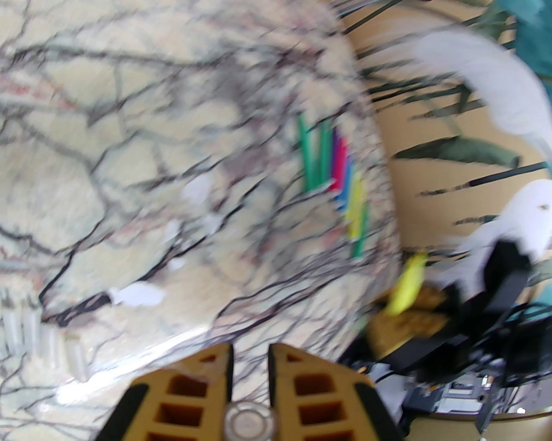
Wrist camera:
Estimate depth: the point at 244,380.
About 29.2 cm.
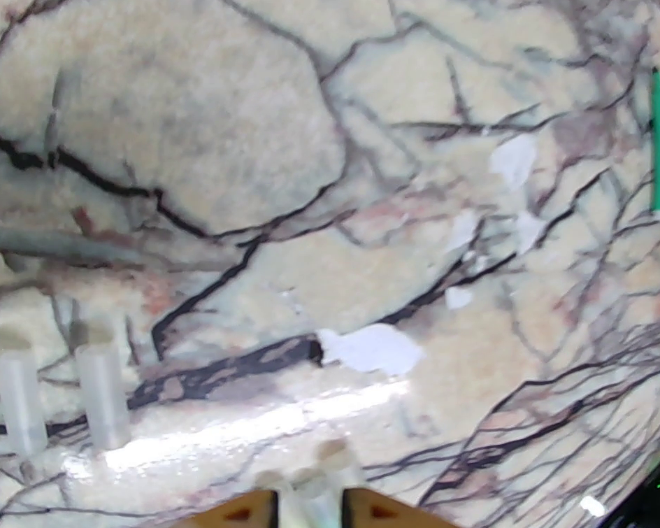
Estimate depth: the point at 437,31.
About 18.6 cm.
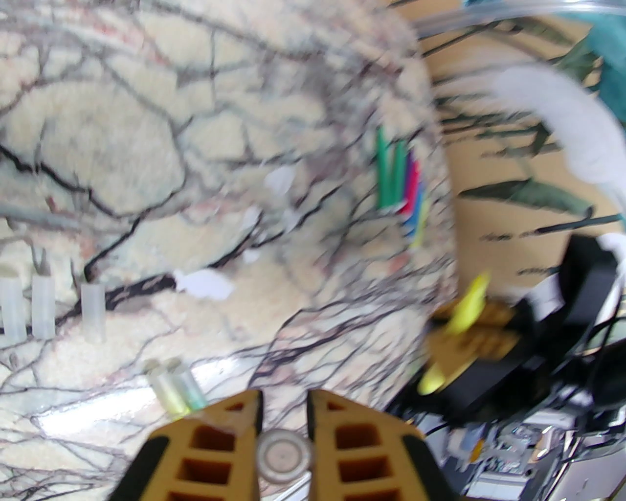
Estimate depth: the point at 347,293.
About 35.3 cm.
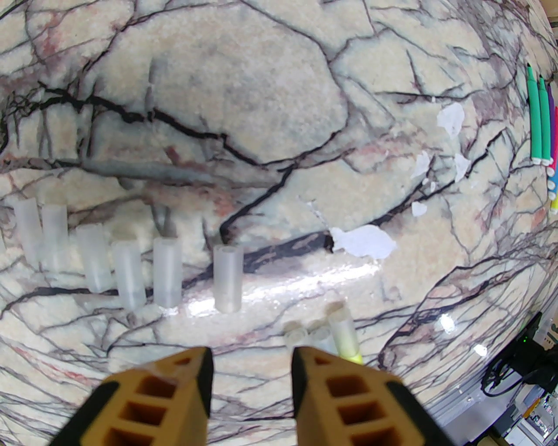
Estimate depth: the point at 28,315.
About 14.2 cm.
